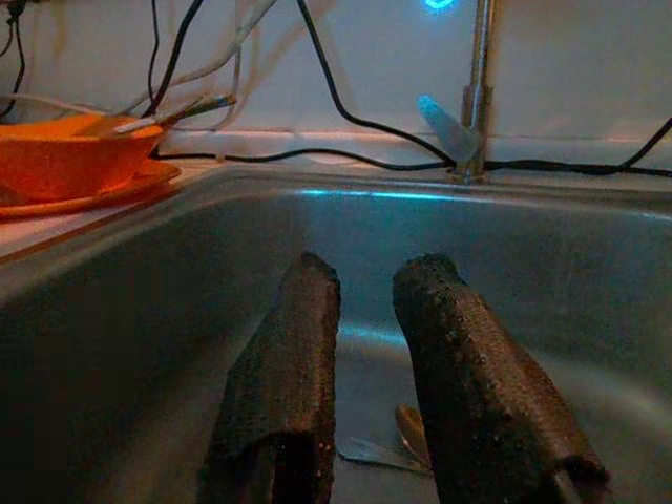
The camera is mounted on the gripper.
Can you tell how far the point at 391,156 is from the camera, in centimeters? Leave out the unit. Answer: 48.2
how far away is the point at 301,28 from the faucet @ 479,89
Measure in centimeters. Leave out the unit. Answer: 21.1
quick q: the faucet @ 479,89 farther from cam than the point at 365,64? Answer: No
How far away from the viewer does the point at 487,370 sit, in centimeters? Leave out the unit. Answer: 6.3
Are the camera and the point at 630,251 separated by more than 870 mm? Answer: No
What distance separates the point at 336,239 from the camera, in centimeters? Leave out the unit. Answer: 44.1
